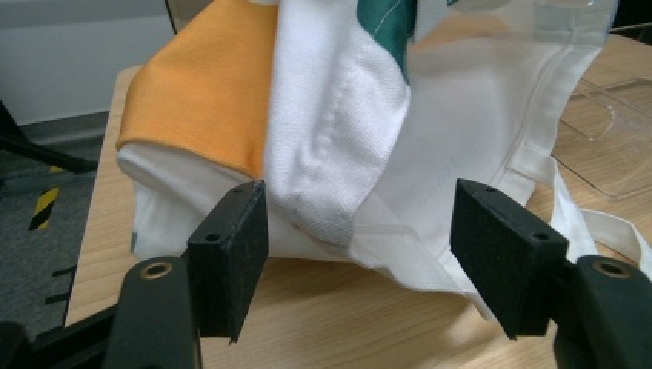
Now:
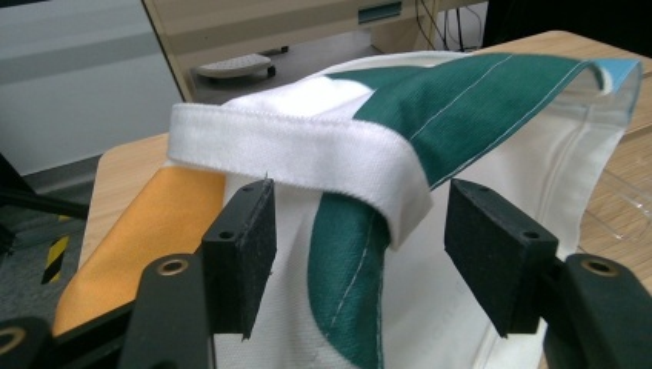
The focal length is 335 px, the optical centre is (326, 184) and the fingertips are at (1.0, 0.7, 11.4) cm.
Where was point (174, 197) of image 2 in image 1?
[229, 18]
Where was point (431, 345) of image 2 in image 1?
[426, 200]
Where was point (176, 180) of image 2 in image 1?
[232, 4]
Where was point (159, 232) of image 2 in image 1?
[215, 41]
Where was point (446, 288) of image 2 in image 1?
[441, 158]
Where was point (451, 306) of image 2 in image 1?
[445, 174]
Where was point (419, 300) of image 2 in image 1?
[417, 166]
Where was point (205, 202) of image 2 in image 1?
[255, 27]
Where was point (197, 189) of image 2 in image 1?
[249, 16]
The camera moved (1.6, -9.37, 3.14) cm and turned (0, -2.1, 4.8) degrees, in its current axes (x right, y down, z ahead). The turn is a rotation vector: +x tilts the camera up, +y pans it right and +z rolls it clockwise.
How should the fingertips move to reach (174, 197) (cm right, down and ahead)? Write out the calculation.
Match in image 1: (229, 18)
Lens distortion: small
Without the rotation = (229, 18) rotated by (0, 2.1, -4.8) degrees = (229, 28)
Shift in y = 28 - 197 = -169 px
Pixels from centre = 28 - 184 = -156 px
Depth = (focal length × move down - pixels from centre × move ahead) / shift = (335 × (-9.37) - (-156) × 3.14) / (-169) = (-3138.95 - (-489.84)) / (-169) = -2649.11 / (-169) = 15.7 cm
Right of the camera = (x - centre x) × depth / focal length = (174 - 326) × 15.7 / 335 = -7.1 cm
Down from the camera = (y - centre y) × depth / focal length = (197 - 184) × 15.7 / 335 = 0.6 cm
Offset = (right, down, depth) - fingertips = (-7.1, 0.6, 15.7) - (1.0, 0.7, 11.4) = (-8.1, -0.1, 4.3) cm
Between the fingers? no
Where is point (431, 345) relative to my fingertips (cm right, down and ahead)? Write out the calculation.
Match in image 1: (426, 200)
Lens distortion: small
Without the rotation = (426, 200) rotated by (0, 2.1, -4.8) degrees = (441, 191)
Shift in y = 191 - 345 = -154 px
Pixels from centre = 191 - 184 = 7 px
Depth = (focal length × move down - pixels from centre × move ahead) / shift = (335 × (-9.37) - 7 × 3.14) / (-154) = (-3138.95 - 21.98) / (-154) = -3160.93 / (-154) = 20.5 cm
Right of the camera = (x - centre x) × depth / focal length = (431 - 326) × 20.5 / 335 = 6.4 cm
Down from the camera = (y - centre y) × depth / focal length = (345 - 184) × 20.5 / 335 = 9.9 cm
Offset = (right, down, depth) - fingertips = (6.4, 9.9, 20.5) - (1.0, 0.7, 11.4) = (5.4, 9.2, 9.1) cm
Between the fingers? no
